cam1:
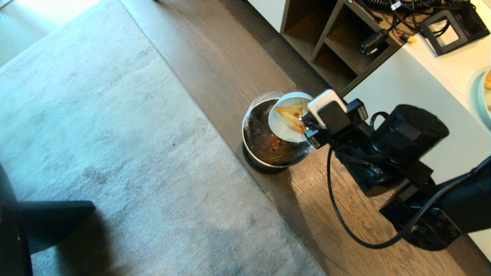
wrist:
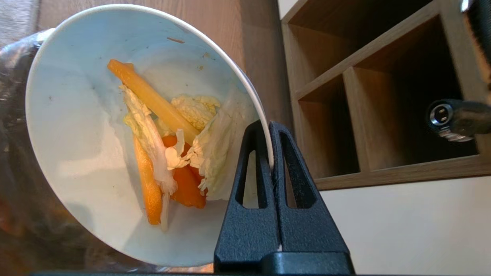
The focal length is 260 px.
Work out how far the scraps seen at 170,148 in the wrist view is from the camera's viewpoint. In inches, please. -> 5.8 inches.
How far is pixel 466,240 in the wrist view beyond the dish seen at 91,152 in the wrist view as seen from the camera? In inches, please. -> 4.2 inches.
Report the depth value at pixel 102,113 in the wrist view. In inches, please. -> 6.1 inches.
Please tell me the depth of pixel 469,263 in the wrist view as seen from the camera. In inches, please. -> 9.9 inches.
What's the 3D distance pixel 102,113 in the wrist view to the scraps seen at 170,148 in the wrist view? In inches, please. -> 1.9 inches.
